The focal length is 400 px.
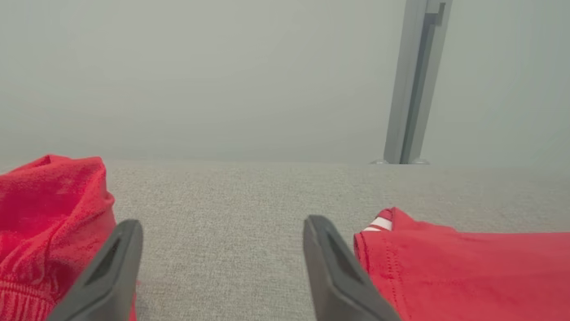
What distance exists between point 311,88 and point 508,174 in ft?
1.212

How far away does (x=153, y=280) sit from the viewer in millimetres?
263

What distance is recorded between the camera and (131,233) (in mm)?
94

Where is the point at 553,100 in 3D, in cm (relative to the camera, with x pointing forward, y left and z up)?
(77.3, -45.3, 10.0)

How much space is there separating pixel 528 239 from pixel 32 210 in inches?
11.61

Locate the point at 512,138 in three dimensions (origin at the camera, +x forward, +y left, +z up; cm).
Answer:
(80.2, -40.4, 3.6)

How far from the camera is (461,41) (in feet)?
2.387

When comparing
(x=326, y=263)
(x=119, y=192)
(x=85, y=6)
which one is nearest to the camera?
(x=326, y=263)

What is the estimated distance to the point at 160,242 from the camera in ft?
0.993

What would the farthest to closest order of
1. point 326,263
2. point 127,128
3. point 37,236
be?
point 127,128, point 37,236, point 326,263

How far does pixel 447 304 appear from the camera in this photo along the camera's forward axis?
23.9 cm

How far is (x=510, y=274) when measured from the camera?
0.255 meters

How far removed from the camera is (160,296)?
0.249m

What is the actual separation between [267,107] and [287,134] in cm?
6.6

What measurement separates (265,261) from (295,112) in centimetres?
51.2

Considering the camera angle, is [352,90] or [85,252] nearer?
[85,252]

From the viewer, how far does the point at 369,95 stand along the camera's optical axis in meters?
0.763

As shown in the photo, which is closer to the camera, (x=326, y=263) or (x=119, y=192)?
(x=326, y=263)

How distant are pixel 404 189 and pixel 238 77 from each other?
0.421m

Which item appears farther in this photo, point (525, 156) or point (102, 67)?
point (525, 156)

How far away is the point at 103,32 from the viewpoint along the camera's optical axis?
702 millimetres

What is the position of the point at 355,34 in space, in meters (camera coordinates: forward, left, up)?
(0.719, -0.113, 0.208)

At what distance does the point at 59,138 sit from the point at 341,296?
85.4 cm
